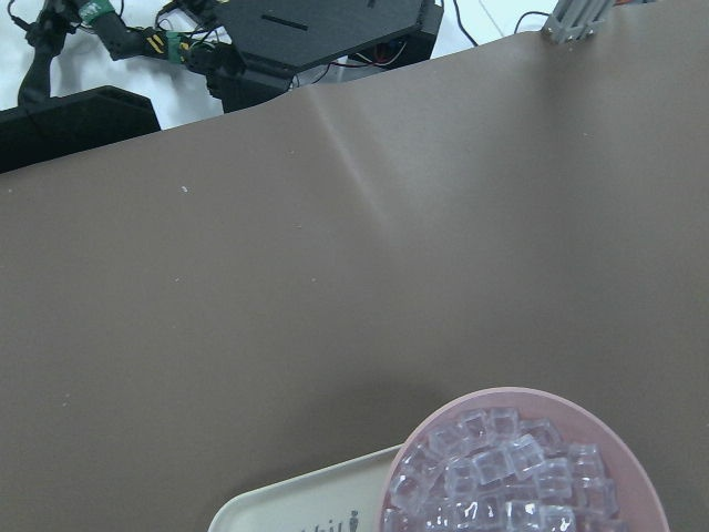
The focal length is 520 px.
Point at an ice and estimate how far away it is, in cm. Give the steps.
Position in the image: (525, 453)
Edges: (511, 463), (541, 448)
Size in pixels = sqrt((541 - 511)^2 + (463 - 448)^2) = 34 px
True size ≈ 2.5 cm
Depth = focal length * true size / size in pixels = 520 * 2.5 / 34 = 38.2 cm
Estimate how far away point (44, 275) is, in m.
0.457
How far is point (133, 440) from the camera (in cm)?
41.3
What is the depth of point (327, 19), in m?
0.585
